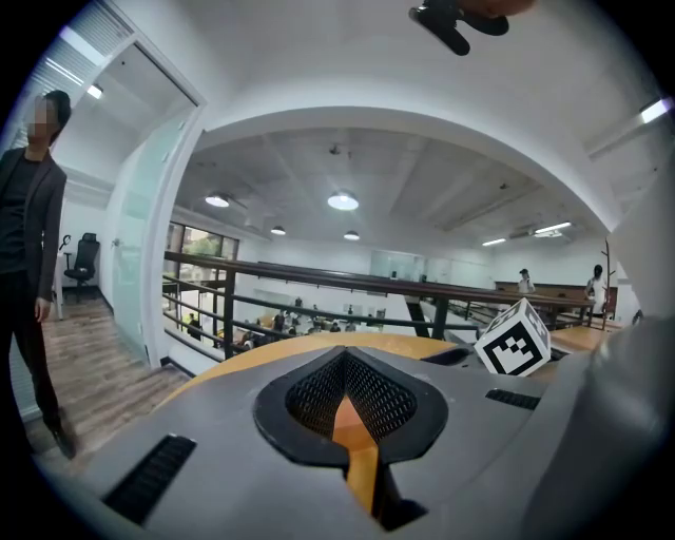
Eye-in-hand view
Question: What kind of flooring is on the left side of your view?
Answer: The floor there has a wood-plank look in brownish-grey tones.

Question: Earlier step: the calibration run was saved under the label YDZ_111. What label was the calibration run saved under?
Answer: YDZ_111

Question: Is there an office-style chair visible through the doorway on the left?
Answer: Yes, a black one.

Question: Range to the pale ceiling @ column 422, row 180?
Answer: Roughly 3.45 metres.

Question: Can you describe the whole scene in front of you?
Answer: I see a bright indoor space with a railing overlooking a lower area where people are gathered. A person in dark clothes stands on the left near a glass door, and a cube with a black-and-white pattern sits to the right. My gripper's grey body and black jaws fill the bottom of the view.

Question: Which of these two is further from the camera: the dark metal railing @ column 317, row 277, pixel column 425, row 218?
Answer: Pixel column 425, row 218 is the farther one.

